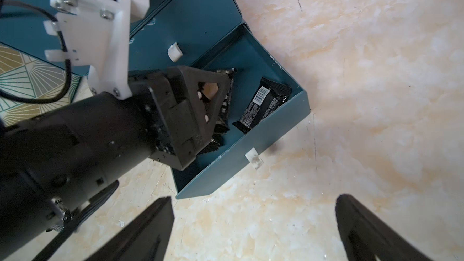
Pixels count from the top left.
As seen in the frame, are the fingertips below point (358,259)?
No.
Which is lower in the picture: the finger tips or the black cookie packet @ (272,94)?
The finger tips are lower in the picture.
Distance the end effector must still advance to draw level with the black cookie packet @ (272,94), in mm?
The fingertips would draw level with the black cookie packet @ (272,94) after a forward move of 176mm.
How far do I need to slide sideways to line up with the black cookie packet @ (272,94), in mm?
Seen from the wrist camera, the black cookie packet @ (272,94) is offset from the fingertips by 28mm right.
